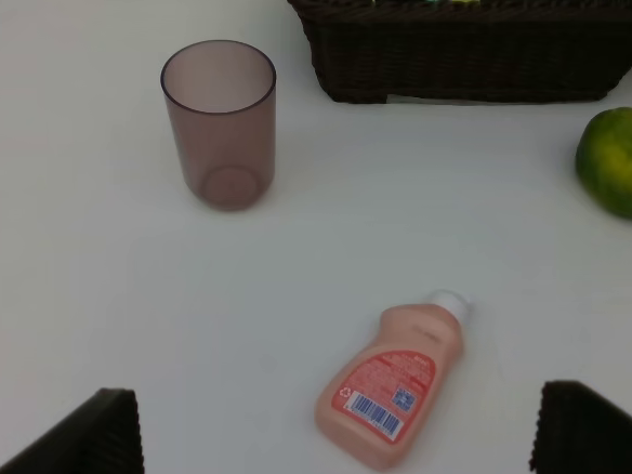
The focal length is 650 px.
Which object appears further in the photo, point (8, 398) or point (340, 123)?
point (340, 123)

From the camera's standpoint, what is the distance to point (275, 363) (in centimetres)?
39.9

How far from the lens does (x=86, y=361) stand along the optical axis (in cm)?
39.3

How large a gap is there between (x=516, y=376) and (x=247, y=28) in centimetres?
37.1

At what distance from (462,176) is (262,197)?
151 mm

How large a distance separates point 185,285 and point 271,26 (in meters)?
0.271

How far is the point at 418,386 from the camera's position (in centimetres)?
36.0

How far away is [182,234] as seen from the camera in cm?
45.2

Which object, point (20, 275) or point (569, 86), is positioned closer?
point (20, 275)

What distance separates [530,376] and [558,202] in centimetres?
14.5

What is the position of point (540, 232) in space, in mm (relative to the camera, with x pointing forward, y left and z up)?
(467, -159, 3)

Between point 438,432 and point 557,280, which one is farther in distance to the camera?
point 557,280

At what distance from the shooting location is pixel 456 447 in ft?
1.224

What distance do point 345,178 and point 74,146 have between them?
203 millimetres

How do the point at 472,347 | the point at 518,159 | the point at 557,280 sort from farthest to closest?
the point at 518,159 → the point at 557,280 → the point at 472,347

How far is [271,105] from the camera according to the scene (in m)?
0.404

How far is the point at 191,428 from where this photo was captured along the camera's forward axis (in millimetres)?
373

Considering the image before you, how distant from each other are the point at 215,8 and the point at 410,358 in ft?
1.256

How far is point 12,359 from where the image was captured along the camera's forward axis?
39.2cm

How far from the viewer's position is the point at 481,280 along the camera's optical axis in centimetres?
44.0

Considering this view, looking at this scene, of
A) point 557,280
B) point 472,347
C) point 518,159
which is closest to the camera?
point 472,347

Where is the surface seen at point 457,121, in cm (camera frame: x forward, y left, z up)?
(52.8, -11.3, 9.2)

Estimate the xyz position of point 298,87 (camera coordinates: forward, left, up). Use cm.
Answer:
(54.3, 1.5, 12.3)
